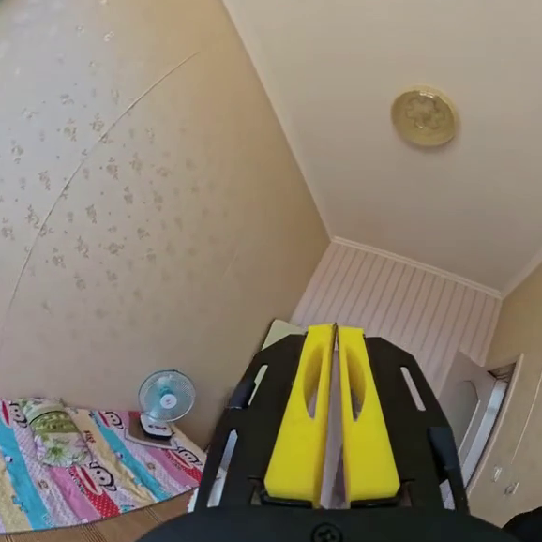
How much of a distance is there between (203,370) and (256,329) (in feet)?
2.545

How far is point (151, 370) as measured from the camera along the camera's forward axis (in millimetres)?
1881

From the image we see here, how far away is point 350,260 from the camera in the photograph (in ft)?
11.136

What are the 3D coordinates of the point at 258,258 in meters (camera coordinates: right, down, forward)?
(-0.126, -0.126, 2.646)

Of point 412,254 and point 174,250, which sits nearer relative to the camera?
point 174,250

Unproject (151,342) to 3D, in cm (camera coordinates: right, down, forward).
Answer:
(-90.7, 48.1, 185.2)

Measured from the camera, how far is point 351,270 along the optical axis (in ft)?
10.866

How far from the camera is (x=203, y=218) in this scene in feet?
6.647

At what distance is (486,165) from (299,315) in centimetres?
257.8

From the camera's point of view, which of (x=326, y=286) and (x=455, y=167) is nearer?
(x=455, y=167)

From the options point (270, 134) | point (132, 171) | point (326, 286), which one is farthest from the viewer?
point (326, 286)

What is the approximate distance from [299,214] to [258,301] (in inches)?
42.30

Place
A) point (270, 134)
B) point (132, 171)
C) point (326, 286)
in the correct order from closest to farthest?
point (132, 171)
point (270, 134)
point (326, 286)

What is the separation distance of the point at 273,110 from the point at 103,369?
2423mm

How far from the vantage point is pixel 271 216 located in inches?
104.10

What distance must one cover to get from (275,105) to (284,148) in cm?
43.4

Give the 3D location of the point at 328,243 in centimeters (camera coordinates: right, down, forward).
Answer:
(79.4, -40.2, 368.3)

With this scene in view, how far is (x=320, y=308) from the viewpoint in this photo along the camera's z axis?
3.208 meters

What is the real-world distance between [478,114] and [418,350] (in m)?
2.358

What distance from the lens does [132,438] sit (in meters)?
1.429

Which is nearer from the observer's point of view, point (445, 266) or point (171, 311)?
point (171, 311)

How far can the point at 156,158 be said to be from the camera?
1.587m

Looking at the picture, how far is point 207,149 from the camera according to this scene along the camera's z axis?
1877 mm
